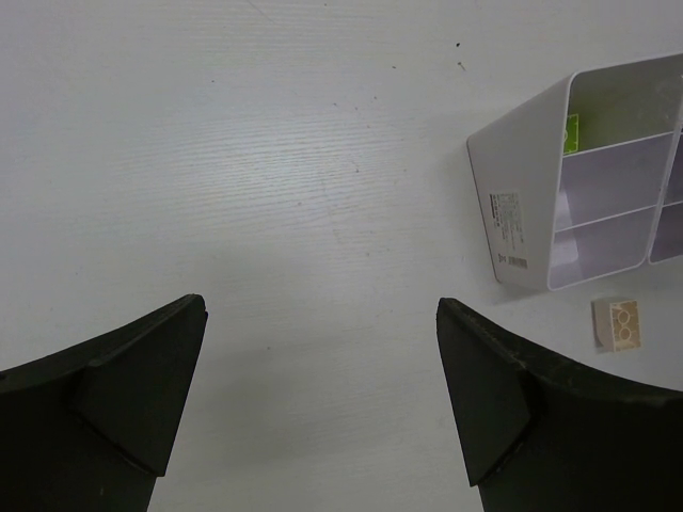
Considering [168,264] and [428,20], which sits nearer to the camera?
[168,264]

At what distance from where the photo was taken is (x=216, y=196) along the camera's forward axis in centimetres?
34.4

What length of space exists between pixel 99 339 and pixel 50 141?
0.30 meters

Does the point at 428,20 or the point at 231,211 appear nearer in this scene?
the point at 231,211

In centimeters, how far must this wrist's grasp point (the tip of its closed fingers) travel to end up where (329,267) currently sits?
21.3

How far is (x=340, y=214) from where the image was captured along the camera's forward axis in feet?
1.19

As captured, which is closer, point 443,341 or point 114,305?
point 443,341

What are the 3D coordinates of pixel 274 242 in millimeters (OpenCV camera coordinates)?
(-49, -15, 353)

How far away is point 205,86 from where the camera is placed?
0.34 m

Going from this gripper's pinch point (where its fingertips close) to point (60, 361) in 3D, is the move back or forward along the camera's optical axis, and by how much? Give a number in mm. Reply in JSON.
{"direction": "back", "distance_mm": 63}

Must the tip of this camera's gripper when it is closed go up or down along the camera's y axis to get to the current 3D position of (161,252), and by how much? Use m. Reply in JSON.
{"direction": "up", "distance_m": 0.023}

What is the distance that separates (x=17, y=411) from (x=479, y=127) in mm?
400

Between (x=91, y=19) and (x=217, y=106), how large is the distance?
0.376ft

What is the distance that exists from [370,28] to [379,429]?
356 mm

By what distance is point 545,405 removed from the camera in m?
0.07

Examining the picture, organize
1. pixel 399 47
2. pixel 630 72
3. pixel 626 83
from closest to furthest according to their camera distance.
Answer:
pixel 630 72 < pixel 626 83 < pixel 399 47

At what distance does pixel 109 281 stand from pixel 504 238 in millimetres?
327

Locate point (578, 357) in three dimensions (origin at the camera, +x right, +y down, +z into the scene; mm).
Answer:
(243, 97, 410)

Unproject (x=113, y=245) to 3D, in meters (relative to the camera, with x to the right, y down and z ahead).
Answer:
(-0.174, -0.011, 0.330)

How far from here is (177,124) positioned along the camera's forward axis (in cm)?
33.8

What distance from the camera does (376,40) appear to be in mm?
368

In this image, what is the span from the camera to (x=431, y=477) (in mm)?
383

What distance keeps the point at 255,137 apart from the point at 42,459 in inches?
12.29

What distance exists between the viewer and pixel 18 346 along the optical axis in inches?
12.57

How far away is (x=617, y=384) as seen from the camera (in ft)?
0.24

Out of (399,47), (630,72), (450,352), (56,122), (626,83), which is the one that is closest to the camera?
(450,352)

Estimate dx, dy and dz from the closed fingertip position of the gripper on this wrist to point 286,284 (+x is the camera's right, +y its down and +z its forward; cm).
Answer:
(-3.4, 0.4, 20.6)
